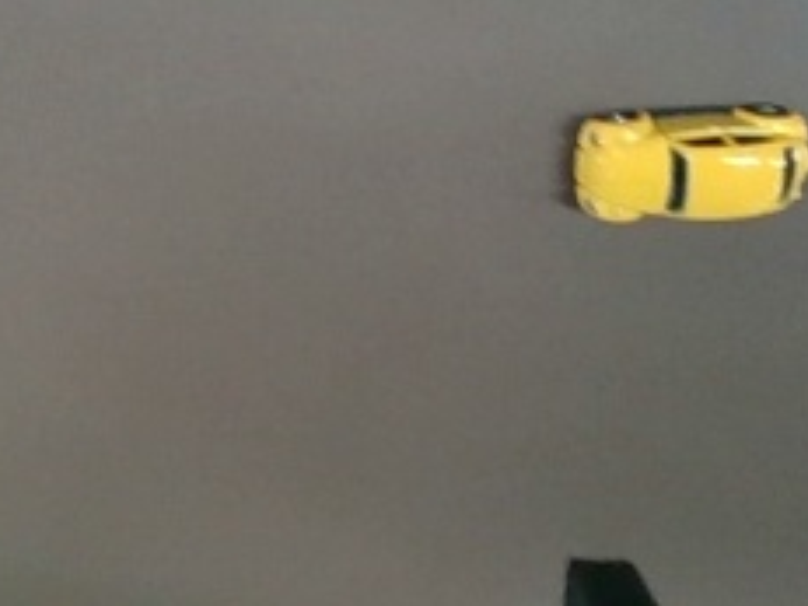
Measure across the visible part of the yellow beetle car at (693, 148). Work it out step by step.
Physical size ~ 5.1 cm
Edge pixels: (692, 105), (695, 217)
Size in the image = sqrt((695 - 692)**2 + (217 - 105)**2) = 112 px
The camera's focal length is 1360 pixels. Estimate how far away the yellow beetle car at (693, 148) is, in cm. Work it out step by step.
Distance from the camera = focal length * physical size / size in the image = 1360 * 5.1 / 112 = 61.9 cm
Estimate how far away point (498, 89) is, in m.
0.606
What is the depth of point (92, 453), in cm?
65.4
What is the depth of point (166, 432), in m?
0.652
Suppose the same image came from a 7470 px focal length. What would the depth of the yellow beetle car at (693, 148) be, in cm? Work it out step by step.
Distance from the camera = focal length * physical size / size in the image = 7470 * 5.1 / 112 = 340.2 cm
